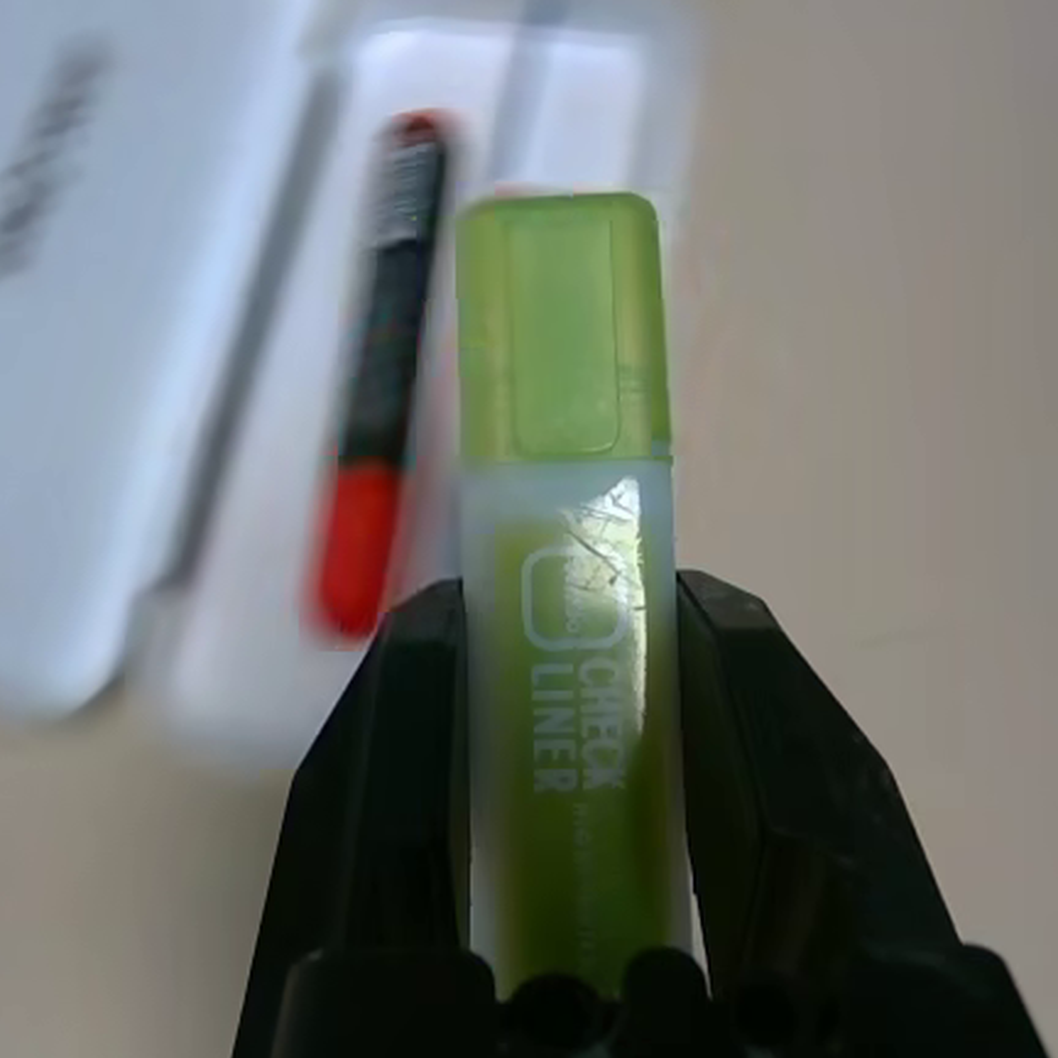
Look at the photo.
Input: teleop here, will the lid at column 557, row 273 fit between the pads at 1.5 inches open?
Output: yes
